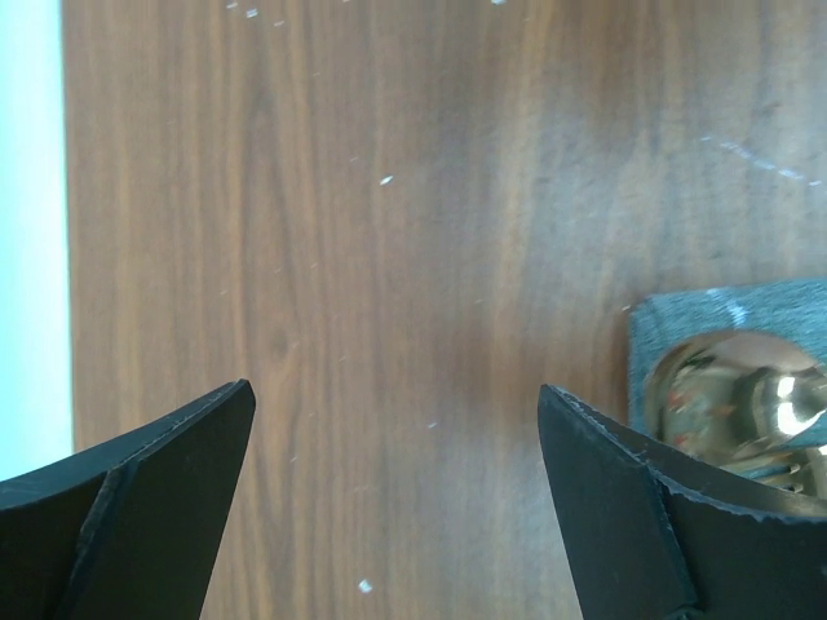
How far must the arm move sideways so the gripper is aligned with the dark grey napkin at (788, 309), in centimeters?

12.0 cm to the right

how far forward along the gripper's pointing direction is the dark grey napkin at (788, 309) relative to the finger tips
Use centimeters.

2.1 cm

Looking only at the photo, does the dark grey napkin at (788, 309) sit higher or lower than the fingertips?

higher

